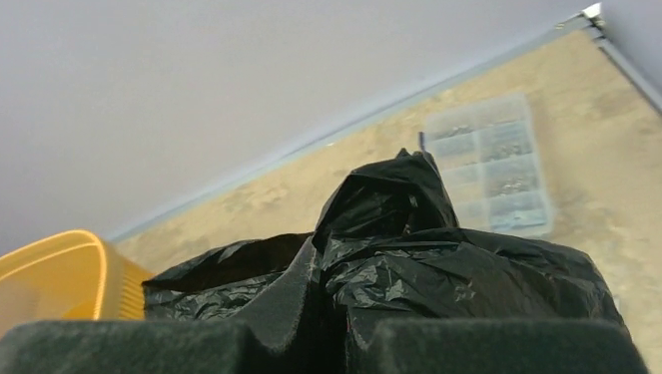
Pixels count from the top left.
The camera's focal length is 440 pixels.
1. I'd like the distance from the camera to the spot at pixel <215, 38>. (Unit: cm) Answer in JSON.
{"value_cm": 61.0}
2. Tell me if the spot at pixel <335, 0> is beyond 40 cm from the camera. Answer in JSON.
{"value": true}
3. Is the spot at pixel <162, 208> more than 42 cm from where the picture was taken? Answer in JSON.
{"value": true}
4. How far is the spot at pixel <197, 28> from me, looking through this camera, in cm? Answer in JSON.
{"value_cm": 59.5}
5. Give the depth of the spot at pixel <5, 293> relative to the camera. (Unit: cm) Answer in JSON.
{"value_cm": 43.2}
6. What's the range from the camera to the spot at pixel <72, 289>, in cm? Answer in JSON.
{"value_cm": 42.5}
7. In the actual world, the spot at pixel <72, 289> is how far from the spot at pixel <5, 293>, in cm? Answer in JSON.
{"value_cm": 7.4}
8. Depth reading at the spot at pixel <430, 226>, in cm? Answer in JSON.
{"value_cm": 13.0}
